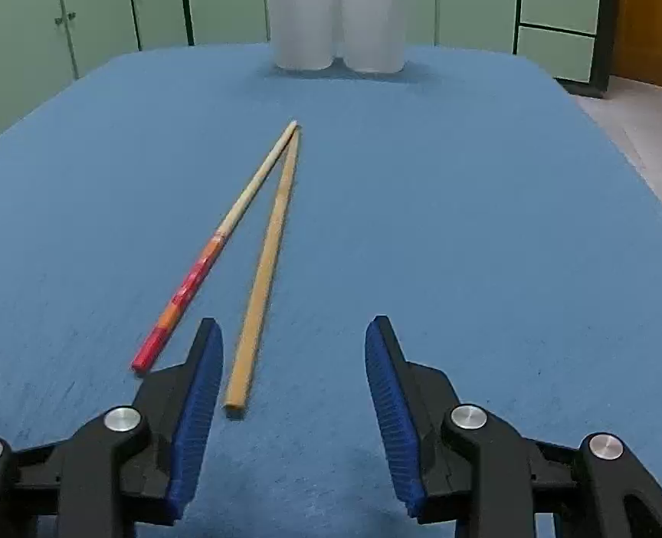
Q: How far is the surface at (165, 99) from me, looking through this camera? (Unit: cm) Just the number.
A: 41.3
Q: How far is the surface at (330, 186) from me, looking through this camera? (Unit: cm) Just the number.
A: 27.9
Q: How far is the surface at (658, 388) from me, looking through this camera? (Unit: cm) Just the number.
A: 15.6
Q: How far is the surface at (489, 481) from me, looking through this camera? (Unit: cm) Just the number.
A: 6.8
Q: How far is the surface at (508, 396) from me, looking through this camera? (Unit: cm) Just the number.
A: 16.3
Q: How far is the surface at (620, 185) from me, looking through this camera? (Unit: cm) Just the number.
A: 27.8
